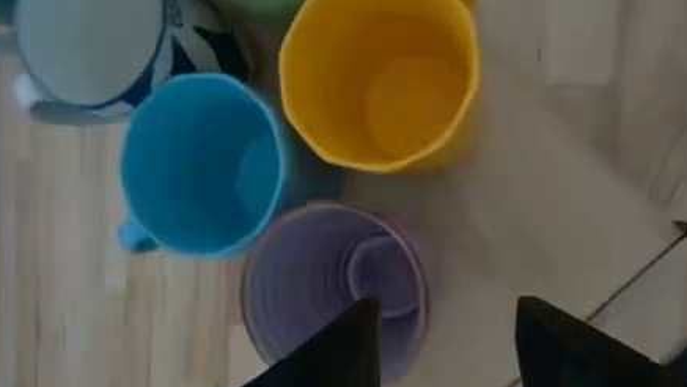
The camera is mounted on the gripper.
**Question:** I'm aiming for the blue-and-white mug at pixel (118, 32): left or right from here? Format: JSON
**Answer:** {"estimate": "left"}

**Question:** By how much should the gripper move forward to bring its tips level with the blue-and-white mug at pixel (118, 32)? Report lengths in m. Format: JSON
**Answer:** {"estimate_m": 0.144}

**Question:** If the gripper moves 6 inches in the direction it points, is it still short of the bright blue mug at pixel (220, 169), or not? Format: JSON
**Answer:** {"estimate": true}

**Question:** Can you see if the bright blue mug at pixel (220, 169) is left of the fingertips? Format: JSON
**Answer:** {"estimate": true}

